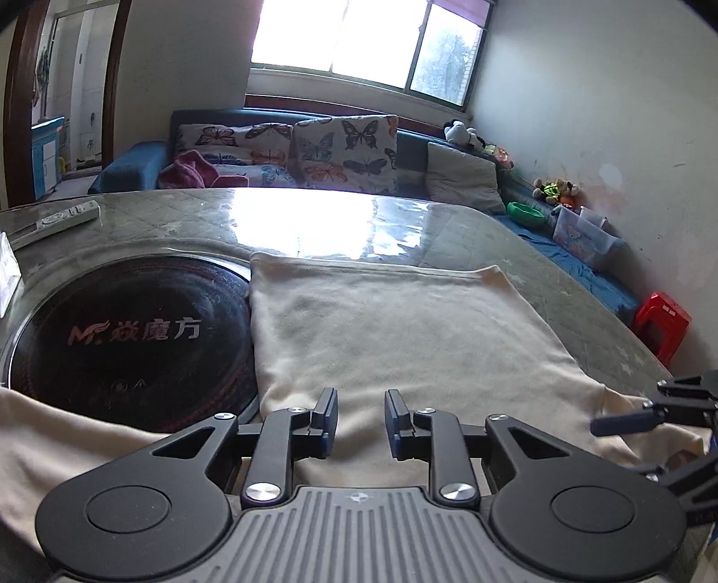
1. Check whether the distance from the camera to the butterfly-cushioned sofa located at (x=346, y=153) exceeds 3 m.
no
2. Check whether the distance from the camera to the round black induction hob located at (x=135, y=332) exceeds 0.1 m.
yes
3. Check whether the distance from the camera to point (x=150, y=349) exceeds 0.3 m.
no
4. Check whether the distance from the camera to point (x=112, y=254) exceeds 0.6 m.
no
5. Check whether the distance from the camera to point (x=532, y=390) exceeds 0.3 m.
no
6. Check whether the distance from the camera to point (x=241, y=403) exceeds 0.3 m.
no
